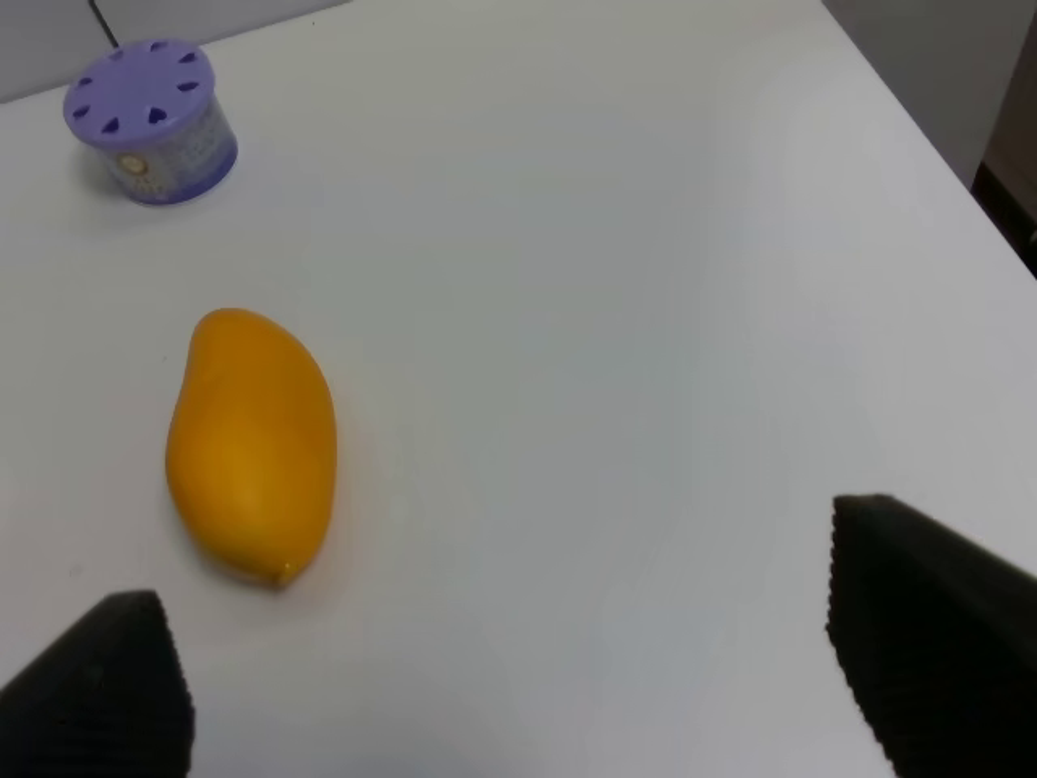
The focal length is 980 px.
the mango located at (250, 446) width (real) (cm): 6.6
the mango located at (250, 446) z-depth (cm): 38.7
